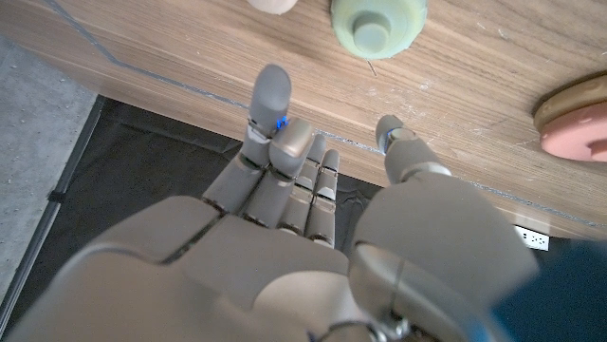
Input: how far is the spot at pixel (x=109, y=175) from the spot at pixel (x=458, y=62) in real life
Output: Straight line: 76.1 cm.
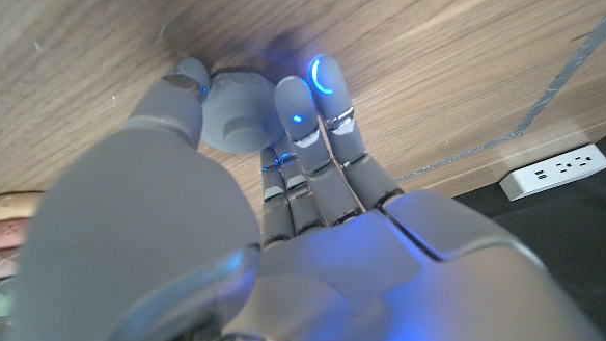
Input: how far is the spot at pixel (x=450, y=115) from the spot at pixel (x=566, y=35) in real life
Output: Straight line: 8.5 cm.
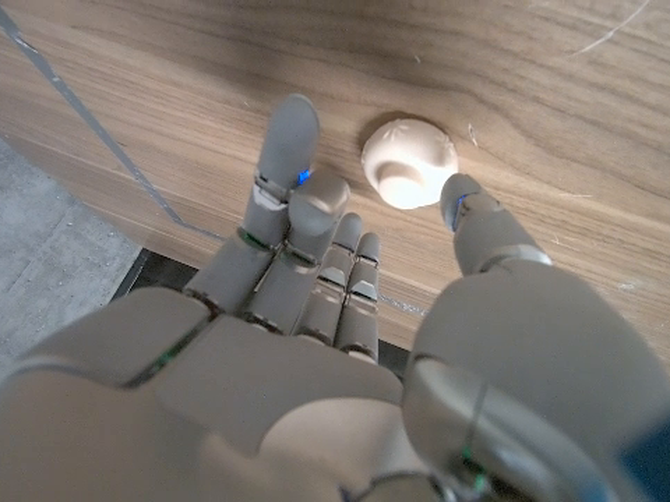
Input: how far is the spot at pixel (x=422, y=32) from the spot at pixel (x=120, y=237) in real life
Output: Straight line: 69.4 cm.
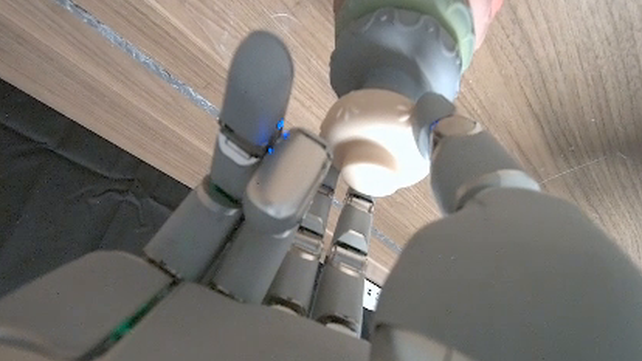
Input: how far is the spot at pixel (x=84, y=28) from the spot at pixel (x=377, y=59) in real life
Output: Straight line: 31.4 cm.
